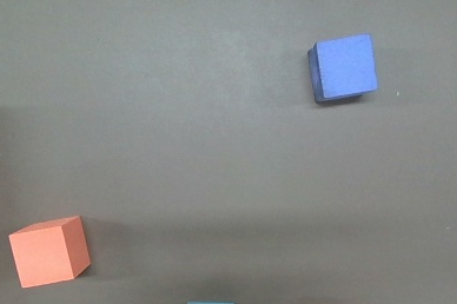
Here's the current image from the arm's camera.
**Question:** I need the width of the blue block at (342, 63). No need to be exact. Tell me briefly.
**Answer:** The blue block at (342, 63) has a width of 67 millimeters.

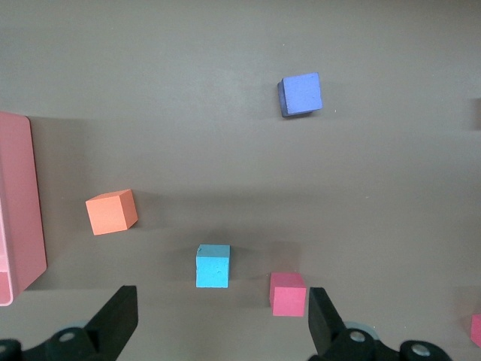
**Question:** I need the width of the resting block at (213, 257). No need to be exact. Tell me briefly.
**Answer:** The resting block at (213, 257) has a width of 57 millimeters.

